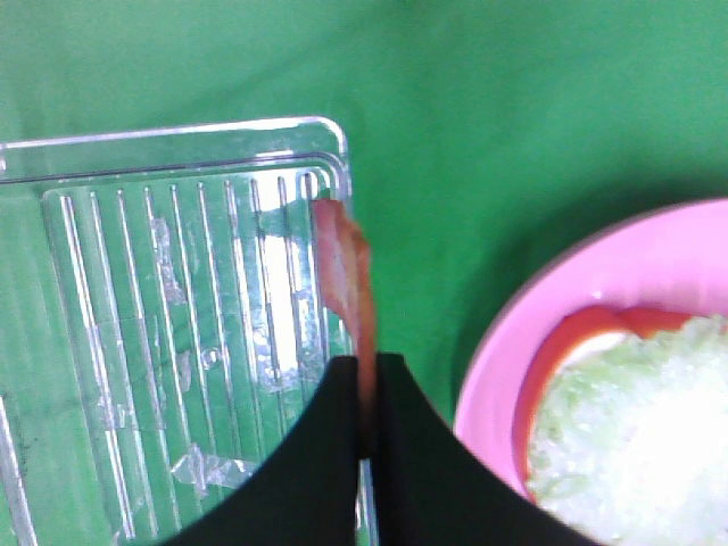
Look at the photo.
Query: Quick one: depth of the spot at 325,67 in centimeters? Digits only.
Result: 22.1
Query: So how far away from us is the spot at 505,354 in this picture in centimeters? Digits only.
Result: 23.2
Query: How far off is the spot at 246,231 from whoever took this picture in centimeters? Digits only.
Result: 23.6
Query: Would the spot at 152,451 be more than 18 cm from the camera in this shot?
Result: Yes.
Query: What's the camera depth reading for the spot at 221,104 in centimeters? Digits only.
Result: 22.3
Query: What depth does the camera see the spot at 319,33 at in centimeters? Digits only.
Result: 21.8
